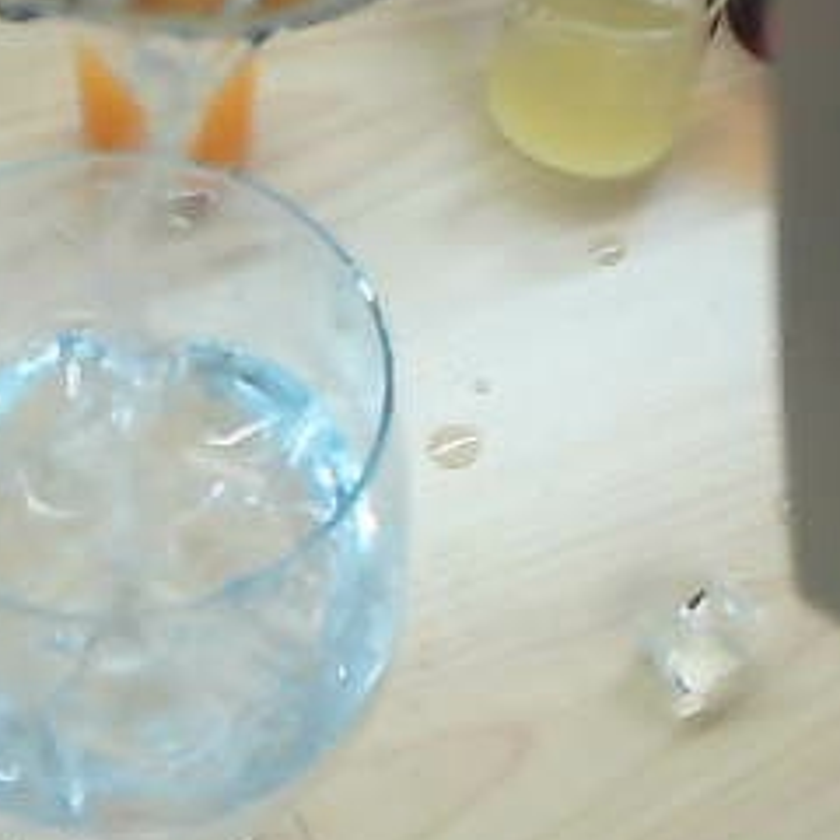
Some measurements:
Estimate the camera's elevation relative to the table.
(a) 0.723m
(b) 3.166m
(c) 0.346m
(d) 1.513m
c
